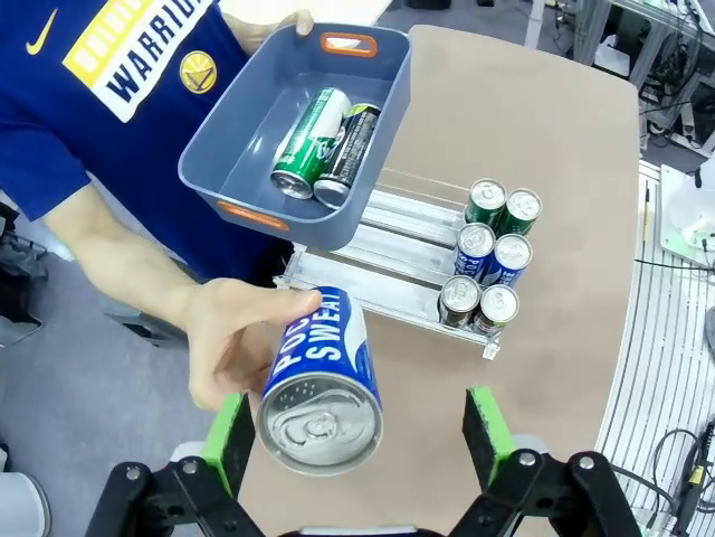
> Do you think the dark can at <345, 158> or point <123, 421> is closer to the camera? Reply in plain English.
I'd say the dark can at <345, 158>.
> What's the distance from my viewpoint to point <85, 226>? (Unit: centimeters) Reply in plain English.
It's roughly 39.2 centimetres from the lens.
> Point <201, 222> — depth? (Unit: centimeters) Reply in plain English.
It's 61.8 centimetres away.
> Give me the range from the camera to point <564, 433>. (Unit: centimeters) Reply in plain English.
Somewhere near 54.6 centimetres.
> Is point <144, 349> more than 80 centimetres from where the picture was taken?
yes
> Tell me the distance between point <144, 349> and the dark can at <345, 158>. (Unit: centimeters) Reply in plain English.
It comes to 164.3 centimetres.
